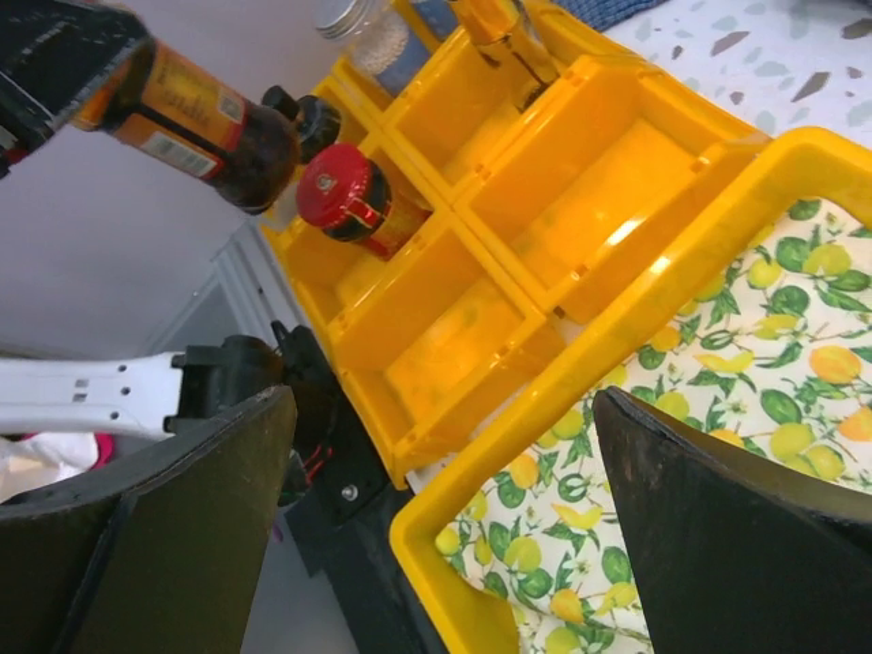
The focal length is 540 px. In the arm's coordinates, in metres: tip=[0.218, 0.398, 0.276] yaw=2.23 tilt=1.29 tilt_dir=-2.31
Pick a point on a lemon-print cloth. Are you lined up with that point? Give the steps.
Lemon-print cloth: at (760, 364)
Going straight down, the gripper lands at: (635, 474)
Offset right in the image ≈ 0.079 m
Offset up in the image ≈ 0.059 m
Image right, in the arm's axes = (cos(yaw), sin(yaw)) = (cos(2.23), sin(2.23)) = (-0.612, 0.790)
Image up, in the arm's axes = (-sin(yaw), cos(yaw)) = (-0.790, -0.612)
Move = offset right × image right + offset up × image up = 0.079 × (-0.612, 0.790) + 0.059 × (-0.790, -0.612) = (-0.095, 0.026) m
New position = tip + move = (0.218, 0.398) + (-0.095, 0.026) = (0.123, 0.424) m
Length of the move = √((-0.095)² + 0.026²) = 0.098 m
Lined up (within 0.02 m)? 0.098 ≥ 0.02, so no
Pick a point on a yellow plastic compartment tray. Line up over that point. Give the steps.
Yellow plastic compartment tray: at (810, 162)
Going straight down, the gripper lands at: (635, 474)
Offset right in the image ≈ 0.125 m
Offset up in the image ≈ 0.166 m
Image right, in the arm's axes = (cos(yaw), sin(yaw)) = (cos(2.23), sin(2.23)) = (-0.612, 0.790)
Image up, in the arm's axes = (-sin(yaw), cos(yaw)) = (-0.790, -0.612)
Move = offset right × image right + offset up × image up = 0.125 × (-0.612, 0.790) + 0.166 × (-0.790, -0.612) = (-0.208, -0.003) m
New position = tip + move = (0.218, 0.398) + (-0.208, -0.003) = (0.010, 0.395) m
Length of the move = √((-0.208)² + (-0.003)²) = 0.208 m
Lined up before moving (within 0.02 m)? 0.208 ≥ 0.02, so no
